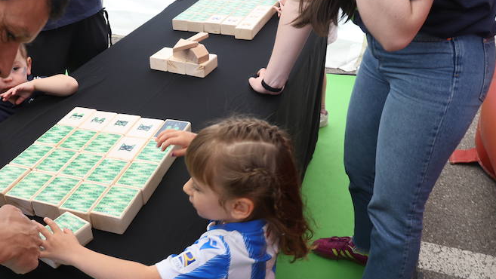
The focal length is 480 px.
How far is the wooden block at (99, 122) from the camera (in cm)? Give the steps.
Endpoints: (81, 127), (117, 114)
Real size ~ 12.5 cm
Size in the image = sqrt((117 - 81)**2 + (127 - 114)**2) = 38 px
Distance = focal length * real size / size in the image = 480 * 12.5 / 38 = 157.9 cm
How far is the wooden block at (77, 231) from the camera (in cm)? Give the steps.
Endpoints: (40, 259), (89, 222)
Real size ~ 14.1 cm
Size in the image = sqrt((89 - 40)**2 + (259 - 222)**2) = 61 px
Distance = focal length * real size / size in the image = 480 * 14.1 / 61 = 111.0 cm
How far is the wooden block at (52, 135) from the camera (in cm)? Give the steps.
Endpoints: (36, 142), (74, 127)
Real size ~ 12.6 cm
Size in the image = sqrt((74 - 36)**2 + (142 - 127)**2) = 41 px
Distance = focal length * real size / size in the image = 480 * 12.6 / 41 = 147.5 cm
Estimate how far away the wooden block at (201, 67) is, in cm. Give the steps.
Endpoints: (184, 73), (217, 61)
Real size ~ 14.0 cm
Size in the image = sqrt((217 - 184)**2 + (73 - 61)**2) = 35 px
Distance = focal length * real size / size in the image = 480 * 14.0 / 35 = 192.0 cm
